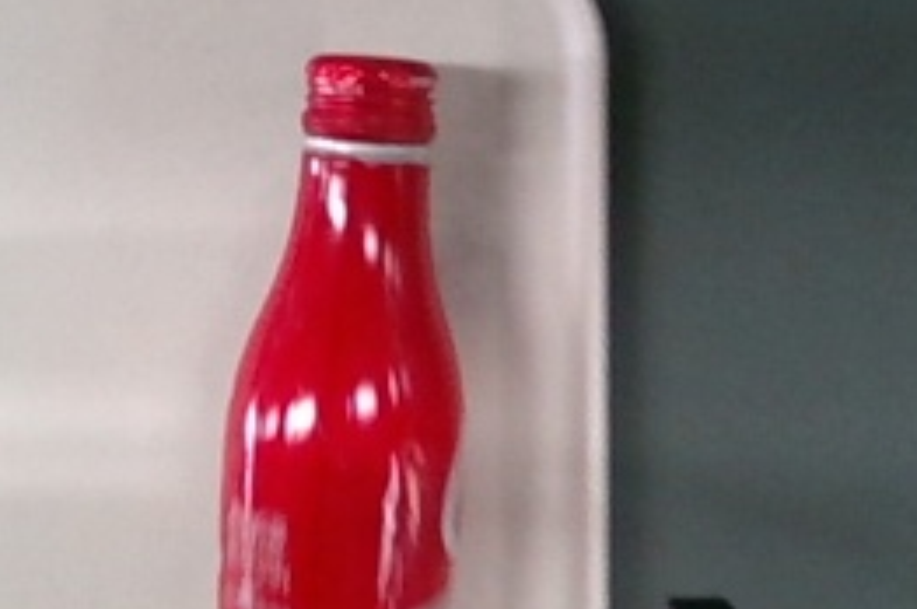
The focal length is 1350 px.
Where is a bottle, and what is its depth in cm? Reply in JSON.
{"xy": [337, 502], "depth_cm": 27.9}
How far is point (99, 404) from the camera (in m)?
0.344
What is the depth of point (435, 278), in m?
0.302
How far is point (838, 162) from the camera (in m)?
0.306
